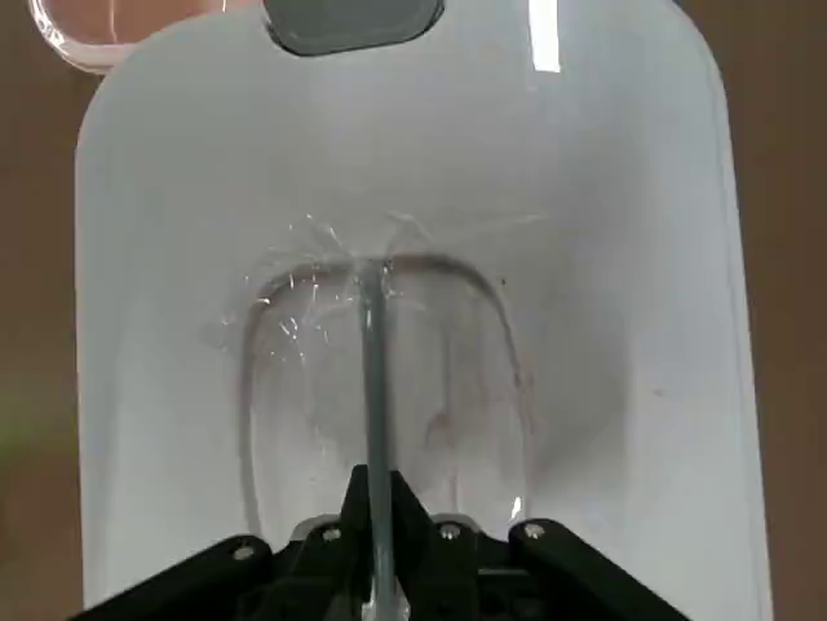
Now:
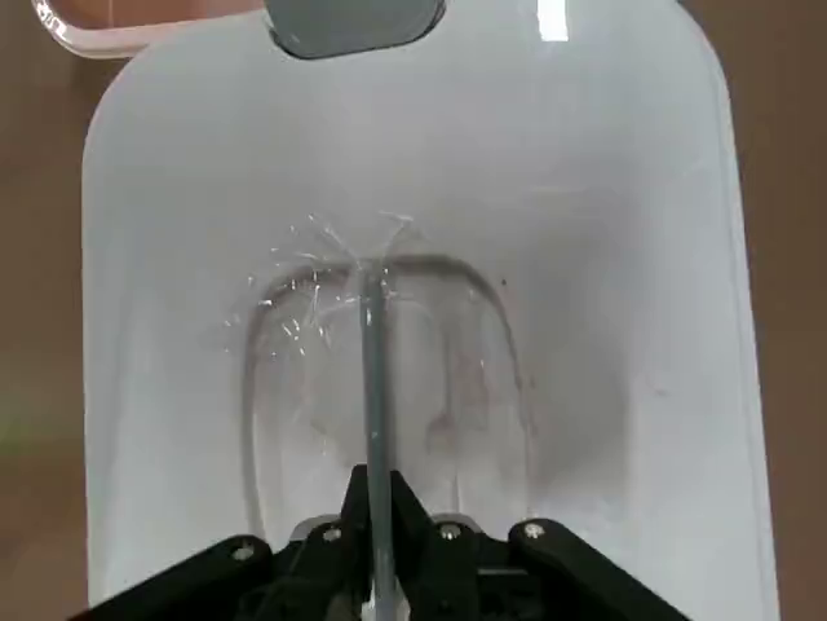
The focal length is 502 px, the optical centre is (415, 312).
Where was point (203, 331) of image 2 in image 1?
[210, 386]
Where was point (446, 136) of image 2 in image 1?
[461, 197]
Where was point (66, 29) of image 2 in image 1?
[64, 41]
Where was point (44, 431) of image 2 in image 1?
[45, 442]
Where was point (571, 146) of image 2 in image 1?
[589, 212]
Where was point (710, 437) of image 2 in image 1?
[719, 514]
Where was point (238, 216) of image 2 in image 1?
[246, 270]
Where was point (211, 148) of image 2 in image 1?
[219, 200]
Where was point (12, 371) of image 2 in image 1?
[12, 381]
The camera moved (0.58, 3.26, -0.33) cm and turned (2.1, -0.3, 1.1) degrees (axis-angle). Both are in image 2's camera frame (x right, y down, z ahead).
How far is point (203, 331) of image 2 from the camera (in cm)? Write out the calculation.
Match in image 1: (210, 386)
Lens distortion: small
Without the rotation = (210, 386) rotated by (-2.1, 0.3, -1.1) degrees = (213, 409)
Parallax in y = 409 − 331 = 78 px
Pixels from centre = 409 − 312 = 97 px
Depth = (focal length × move down − pixels from centre × move ahead) ÷ parallax = (502 × 3.26 − 97 × (-0.33)) ÷ 78 = (1636.52 − (-32.01)) ÷ 78 = 1668.53 ÷ 78 = 21.4 cm
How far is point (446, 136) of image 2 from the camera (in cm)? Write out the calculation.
Match in image 1: (461, 197)
Lens distortion: small
Without the rotation = (461, 197) rotated by (-2.1, 0.3, -1.1) degrees = (461, 215)
Parallax in y = 215 − 136 = 79 px
Pixels from centre = 215 − 312 = -97 px
Depth = (focal length × move down − pixels from centre × move ahead) ÷ parallax = (502 × 3.26 − (-97) × (-0.33)) ÷ 79 = (1636.52 − 32.01) ÷ 79 = 1604.51 ÷ 79 = 20.3 cm
